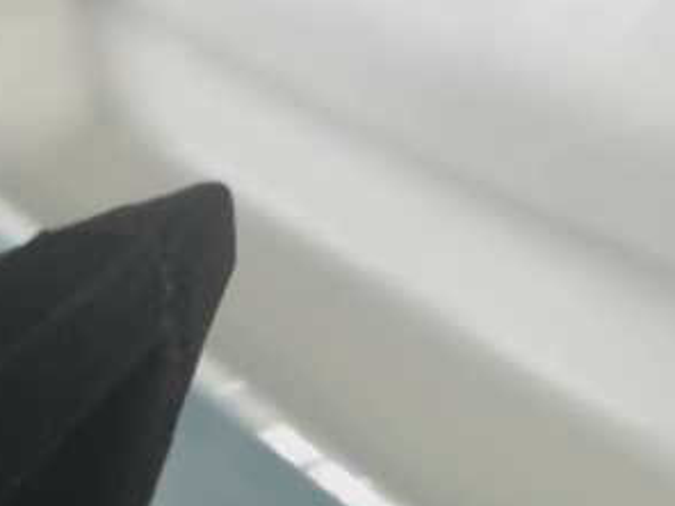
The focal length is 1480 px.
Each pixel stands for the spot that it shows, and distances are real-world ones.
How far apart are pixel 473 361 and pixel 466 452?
0.021 metres

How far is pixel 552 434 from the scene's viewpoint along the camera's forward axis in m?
0.303

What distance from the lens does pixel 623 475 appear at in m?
0.293

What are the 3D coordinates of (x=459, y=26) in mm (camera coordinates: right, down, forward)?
(23, -43, 281)

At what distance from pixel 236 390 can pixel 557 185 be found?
0.101 meters

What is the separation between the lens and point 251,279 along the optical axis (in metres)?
0.367

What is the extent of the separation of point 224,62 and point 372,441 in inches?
3.84

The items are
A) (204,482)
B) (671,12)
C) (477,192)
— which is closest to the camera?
(671,12)

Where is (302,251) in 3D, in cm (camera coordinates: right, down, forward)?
(-0.8, 0.0, 35.8)

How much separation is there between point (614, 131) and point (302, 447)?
0.105 meters

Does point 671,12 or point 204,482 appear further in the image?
point 204,482

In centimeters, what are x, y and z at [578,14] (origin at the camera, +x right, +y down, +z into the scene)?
(4.2, -4.2, 25.6)

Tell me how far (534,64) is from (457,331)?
74 millimetres

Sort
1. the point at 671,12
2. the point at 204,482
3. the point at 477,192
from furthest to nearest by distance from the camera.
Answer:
the point at 204,482
the point at 477,192
the point at 671,12

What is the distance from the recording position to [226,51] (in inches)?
13.71

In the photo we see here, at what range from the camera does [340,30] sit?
310 mm

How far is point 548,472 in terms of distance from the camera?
30.0 centimetres

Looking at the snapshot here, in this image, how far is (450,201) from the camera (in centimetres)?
30.5

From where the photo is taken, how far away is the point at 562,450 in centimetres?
30.1

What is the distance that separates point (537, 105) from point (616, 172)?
20 mm

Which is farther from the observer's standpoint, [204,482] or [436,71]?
[204,482]

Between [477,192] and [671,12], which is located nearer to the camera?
[671,12]

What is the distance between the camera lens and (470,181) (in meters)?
0.298
